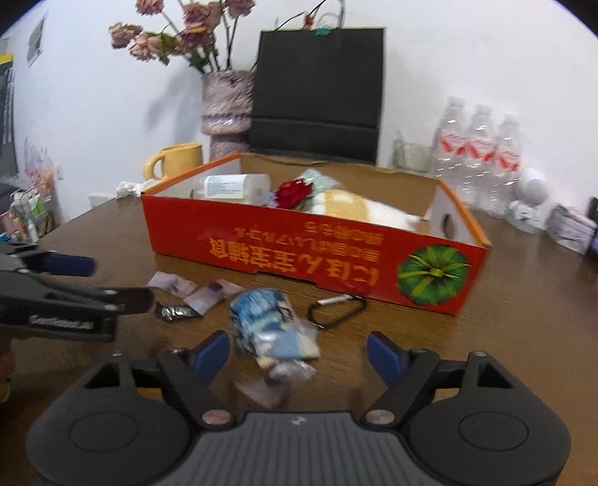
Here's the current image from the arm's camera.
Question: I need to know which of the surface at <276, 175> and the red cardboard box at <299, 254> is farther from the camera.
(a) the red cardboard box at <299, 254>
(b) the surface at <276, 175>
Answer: b

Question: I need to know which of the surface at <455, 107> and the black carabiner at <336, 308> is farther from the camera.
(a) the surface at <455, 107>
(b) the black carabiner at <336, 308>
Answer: a

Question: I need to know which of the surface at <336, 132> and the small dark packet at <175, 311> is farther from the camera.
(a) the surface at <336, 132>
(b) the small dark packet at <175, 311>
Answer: a

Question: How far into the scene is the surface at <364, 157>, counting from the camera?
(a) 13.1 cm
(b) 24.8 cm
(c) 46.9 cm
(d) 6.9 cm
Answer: c

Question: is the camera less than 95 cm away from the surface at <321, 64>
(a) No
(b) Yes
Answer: b

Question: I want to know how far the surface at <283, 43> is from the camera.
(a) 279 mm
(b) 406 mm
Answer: b

